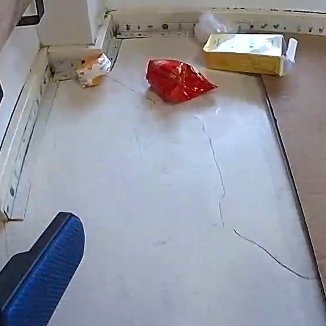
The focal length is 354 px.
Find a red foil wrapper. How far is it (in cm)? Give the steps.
Location: (179, 79)
Opposite edges: (145, 80), (212, 83)
Apparent size = √((212 - 145)² + (83 - 80)²) = 67 px
Actual size ≈ 9.4 cm
Depth = focal length × actual size / apparent size = 354 × 9.4 / 67 = 49.7 cm
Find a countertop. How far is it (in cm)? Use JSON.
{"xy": [159, 218], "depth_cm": 36.9}
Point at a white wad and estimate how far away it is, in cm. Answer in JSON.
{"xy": [208, 22], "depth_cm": 56.5}
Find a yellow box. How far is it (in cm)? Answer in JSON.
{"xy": [246, 53], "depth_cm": 50.9}
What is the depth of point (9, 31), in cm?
32.9
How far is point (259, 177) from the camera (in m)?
0.42
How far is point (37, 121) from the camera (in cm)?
44.7
